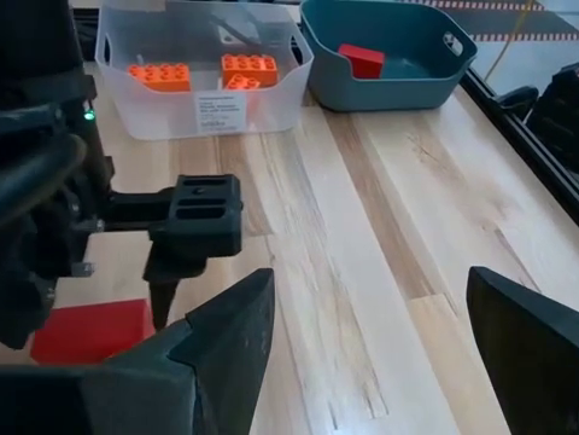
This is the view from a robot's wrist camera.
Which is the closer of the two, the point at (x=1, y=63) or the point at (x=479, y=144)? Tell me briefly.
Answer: The point at (x=1, y=63).
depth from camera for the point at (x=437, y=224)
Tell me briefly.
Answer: The depth is 37.0 centimetres.
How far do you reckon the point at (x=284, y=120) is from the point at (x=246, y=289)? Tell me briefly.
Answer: The distance is about 35.4 centimetres.
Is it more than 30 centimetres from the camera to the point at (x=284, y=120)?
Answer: yes
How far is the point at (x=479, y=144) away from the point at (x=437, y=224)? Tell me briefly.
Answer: About 15.8 centimetres.
